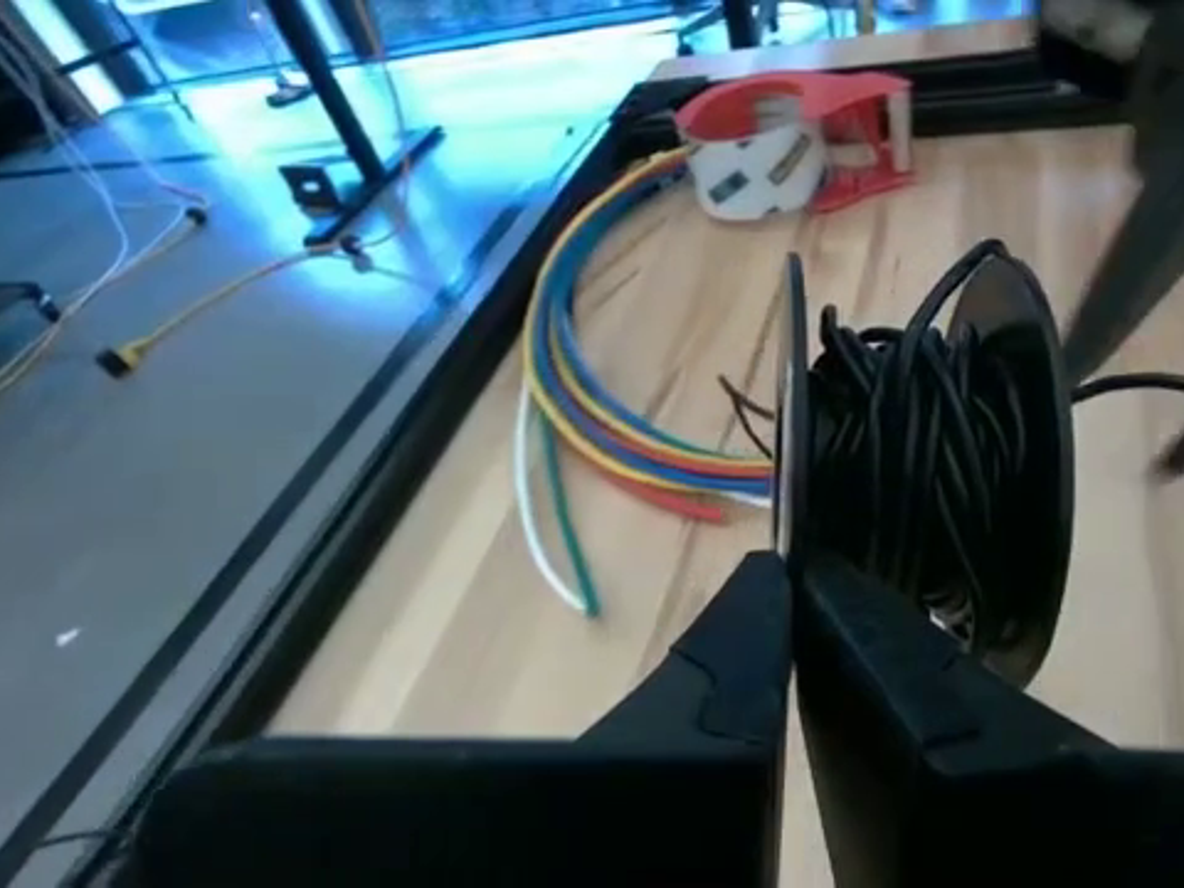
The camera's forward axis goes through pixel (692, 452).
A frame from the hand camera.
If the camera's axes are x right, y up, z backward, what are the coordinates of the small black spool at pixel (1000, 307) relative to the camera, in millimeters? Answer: (45, 21, -116)
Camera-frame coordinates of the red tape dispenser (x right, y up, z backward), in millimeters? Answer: (59, 177, -445)
